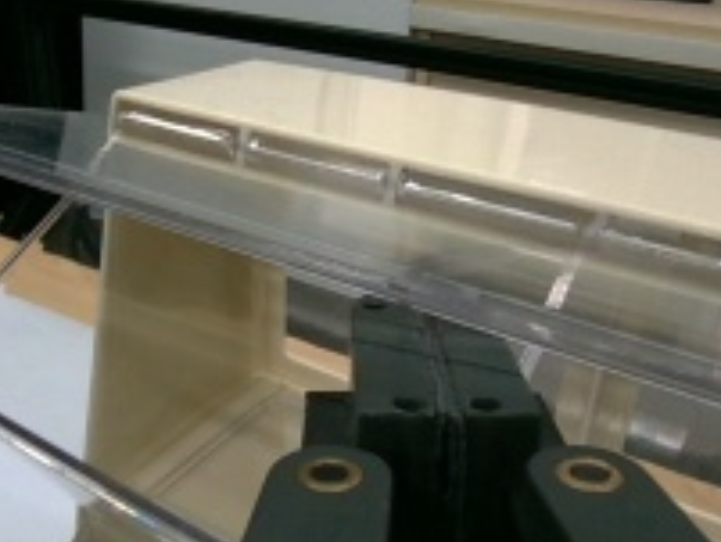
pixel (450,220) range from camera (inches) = 6.8
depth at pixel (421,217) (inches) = 6.9
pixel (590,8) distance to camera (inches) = 52.3
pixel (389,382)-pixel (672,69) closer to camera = pixel (389,382)
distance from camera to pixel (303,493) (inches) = 2.7
